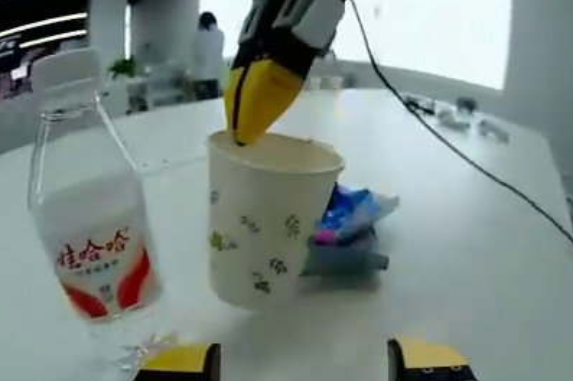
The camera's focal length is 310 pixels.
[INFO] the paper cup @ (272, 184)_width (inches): 2.2
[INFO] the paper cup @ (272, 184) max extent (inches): 3.8
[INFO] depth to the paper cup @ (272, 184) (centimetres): 13.6
